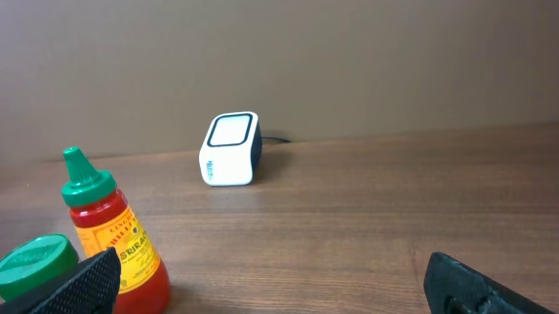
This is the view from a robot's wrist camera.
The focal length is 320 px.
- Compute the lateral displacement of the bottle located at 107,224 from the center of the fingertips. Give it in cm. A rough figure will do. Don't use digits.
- Left fourteen centimetres
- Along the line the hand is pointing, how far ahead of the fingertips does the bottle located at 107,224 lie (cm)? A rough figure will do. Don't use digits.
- Fourteen centimetres
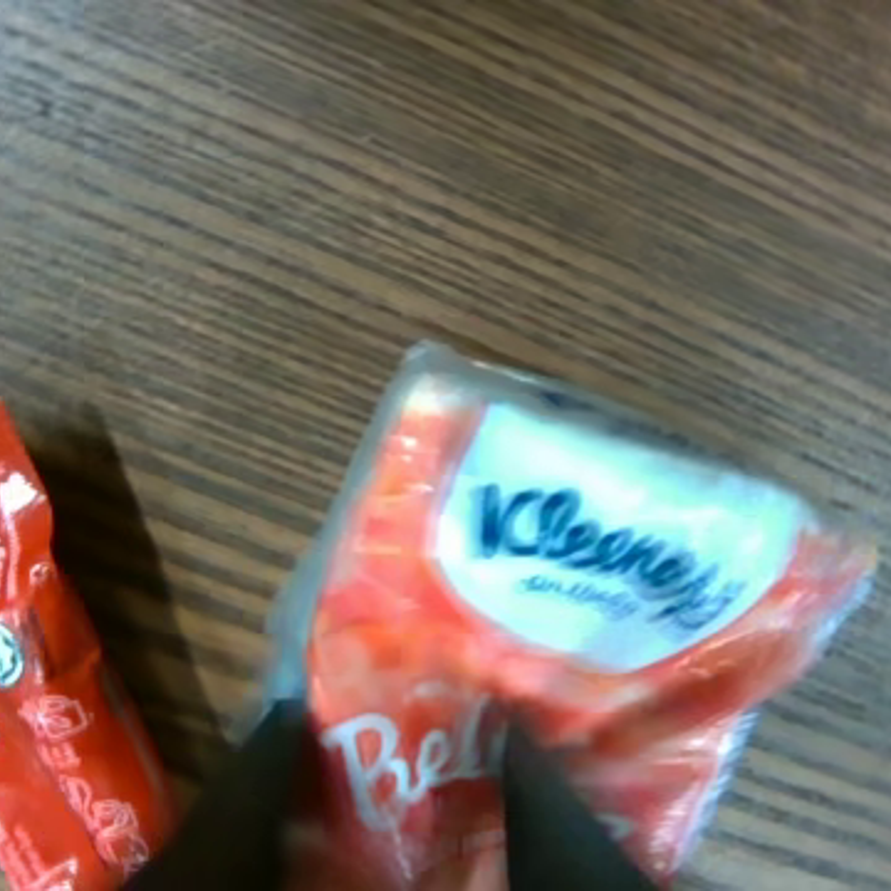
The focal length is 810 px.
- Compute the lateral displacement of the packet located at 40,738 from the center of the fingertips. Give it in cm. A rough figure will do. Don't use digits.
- Left four centimetres
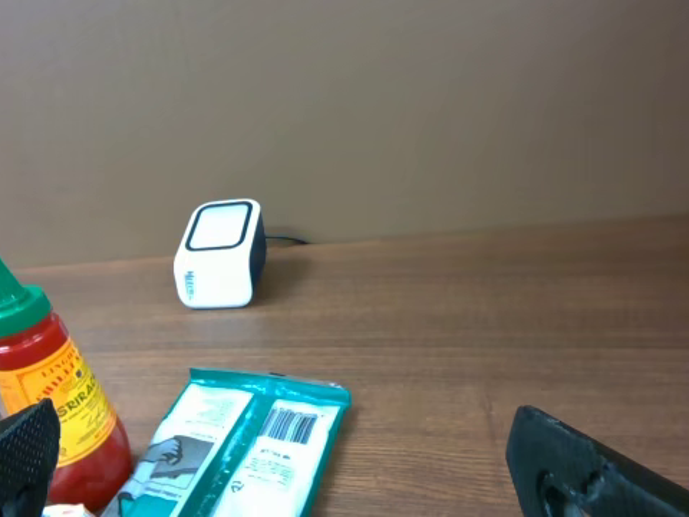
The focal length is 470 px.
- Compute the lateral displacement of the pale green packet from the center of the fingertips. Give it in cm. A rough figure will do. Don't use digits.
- Left three centimetres
